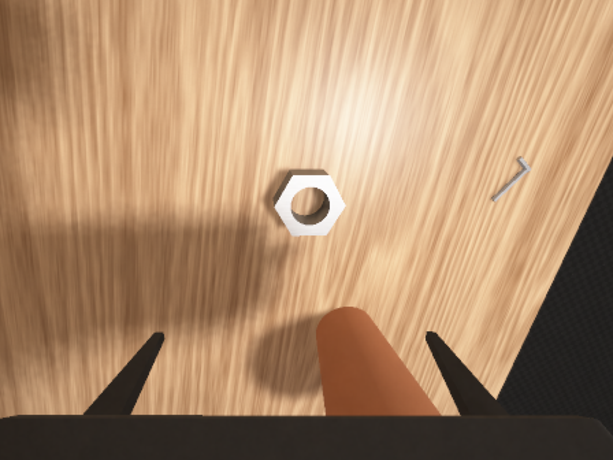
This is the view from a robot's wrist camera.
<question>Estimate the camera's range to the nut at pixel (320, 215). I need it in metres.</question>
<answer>Roughly 0.224 metres</answer>
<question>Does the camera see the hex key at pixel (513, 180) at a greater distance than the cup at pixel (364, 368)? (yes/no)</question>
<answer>Yes</answer>
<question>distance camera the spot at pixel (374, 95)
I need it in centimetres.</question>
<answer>Roughly 21.5 centimetres</answer>
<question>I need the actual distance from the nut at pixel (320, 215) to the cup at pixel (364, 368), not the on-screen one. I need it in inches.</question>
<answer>Roughly 3.8 inches</answer>
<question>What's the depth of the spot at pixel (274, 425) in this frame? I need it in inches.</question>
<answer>Roughly 2.8 inches</answer>
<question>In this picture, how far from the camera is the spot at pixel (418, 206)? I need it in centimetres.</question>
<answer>Roughly 24.5 centimetres</answer>
